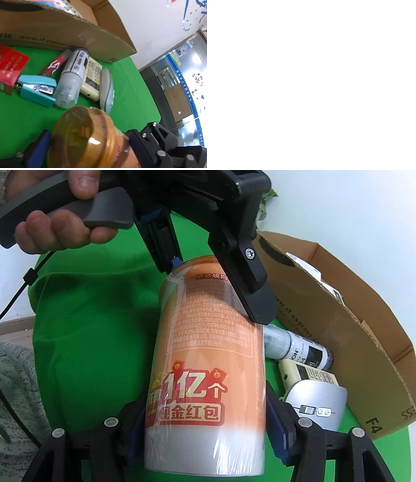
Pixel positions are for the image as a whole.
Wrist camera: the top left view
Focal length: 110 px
What's the distance to the spot at (167, 116) from the camera position in feet? around 7.4 ft
What's the distance to the spot at (164, 124) from the camera position in feet? around 7.5 ft
What's the distance to the spot at (156, 68) from the camera position in feet? around 7.9 ft
What's the distance to the spot at (67, 42) from the camera position in feet? around 0.6 ft
What's the distance to the spot at (170, 43) from the camera position in feet? around 6.1 ft
What's the distance to the spot at (29, 115) from the camera position in feet? around 0.4 ft
How far away does the spot at (163, 64) sit from the point where this was shot in feet? around 7.6 ft
Could you work out the distance between the spot at (170, 43) and the spot at (67, 42) in feet? around 7.5 ft
